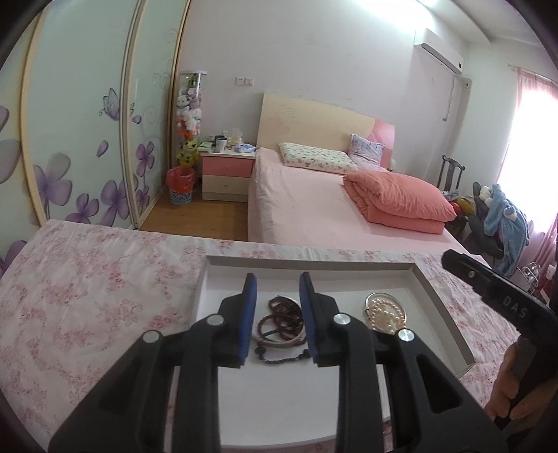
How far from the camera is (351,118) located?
6.171ft

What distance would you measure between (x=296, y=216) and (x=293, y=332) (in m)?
0.867

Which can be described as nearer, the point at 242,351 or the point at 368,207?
the point at 242,351

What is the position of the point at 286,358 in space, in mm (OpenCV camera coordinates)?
(8, 132, 187)

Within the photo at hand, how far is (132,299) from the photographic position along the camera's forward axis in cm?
20.2

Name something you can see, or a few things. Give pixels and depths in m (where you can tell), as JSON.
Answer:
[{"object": "pearl necklace", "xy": [385, 312]}, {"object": "pale bangle", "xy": [279, 340]}, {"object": "shallow white tray", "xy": [416, 308], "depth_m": 0.261}]

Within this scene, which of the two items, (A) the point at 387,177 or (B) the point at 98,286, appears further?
(A) the point at 387,177

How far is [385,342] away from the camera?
0.066m

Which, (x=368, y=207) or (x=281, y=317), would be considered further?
(x=368, y=207)

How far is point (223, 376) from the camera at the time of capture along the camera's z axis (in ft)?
0.524

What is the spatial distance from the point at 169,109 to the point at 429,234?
2373 mm

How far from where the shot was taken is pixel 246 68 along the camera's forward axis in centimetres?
156.3

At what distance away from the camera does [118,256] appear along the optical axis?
0.250 metres

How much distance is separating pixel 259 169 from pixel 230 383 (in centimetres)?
153.3

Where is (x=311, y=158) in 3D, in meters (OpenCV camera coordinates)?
(0.266, -0.555, 1.656)

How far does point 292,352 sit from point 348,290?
0.125 metres

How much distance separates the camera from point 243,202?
1954 millimetres

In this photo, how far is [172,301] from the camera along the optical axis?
0.217 meters
